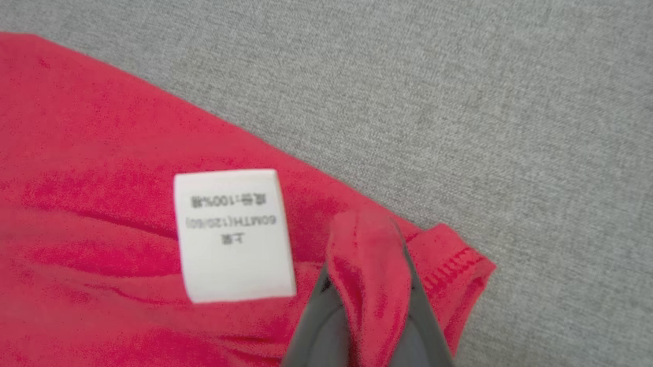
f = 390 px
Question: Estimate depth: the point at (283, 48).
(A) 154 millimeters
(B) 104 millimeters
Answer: (A) 154 millimeters

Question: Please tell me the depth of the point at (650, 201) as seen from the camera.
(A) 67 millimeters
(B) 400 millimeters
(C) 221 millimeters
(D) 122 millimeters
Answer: (D) 122 millimeters

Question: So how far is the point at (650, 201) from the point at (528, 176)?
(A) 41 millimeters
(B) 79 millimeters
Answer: (A) 41 millimeters

